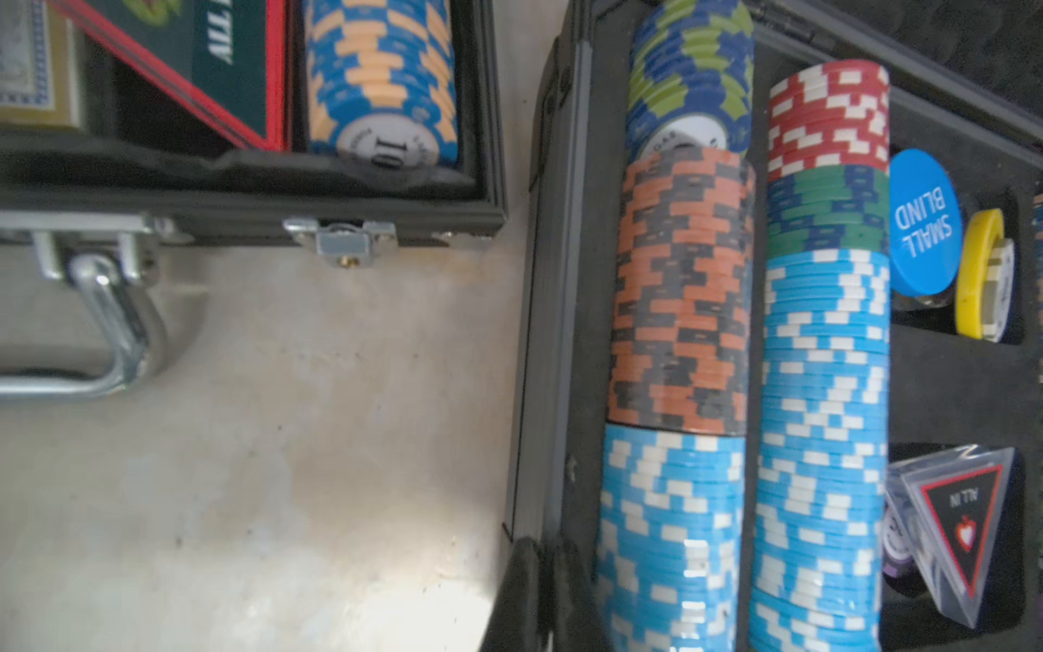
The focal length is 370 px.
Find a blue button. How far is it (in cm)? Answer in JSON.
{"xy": [925, 223], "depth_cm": 16.2}
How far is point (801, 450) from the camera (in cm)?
11.7
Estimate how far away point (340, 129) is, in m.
0.092
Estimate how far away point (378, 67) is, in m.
0.089
